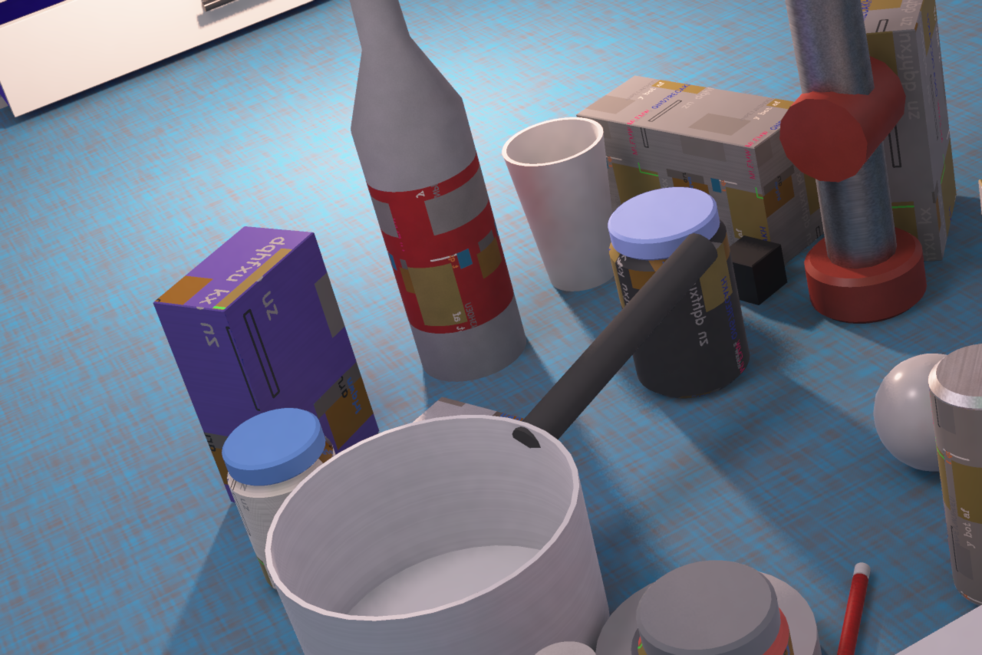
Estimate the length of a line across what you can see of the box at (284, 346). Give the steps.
Real size ~ 10.8 cm
Edge pixels: (186, 385), (343, 323)
Apparent size = sqrt((343 - 186)**2 + (385 - 323)**2) = 169 px
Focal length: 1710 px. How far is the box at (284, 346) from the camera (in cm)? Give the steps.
Distance = focal length * real size / apparent size = 1710 * 10.8 / 169 = 109.3 cm
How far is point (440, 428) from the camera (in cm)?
97.2
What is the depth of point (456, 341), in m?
1.164
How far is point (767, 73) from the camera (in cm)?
149.2
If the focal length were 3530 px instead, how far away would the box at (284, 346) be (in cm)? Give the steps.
Distance = focal length * real size / apparent size = 3530 * 10.8 / 169 = 225.6 cm
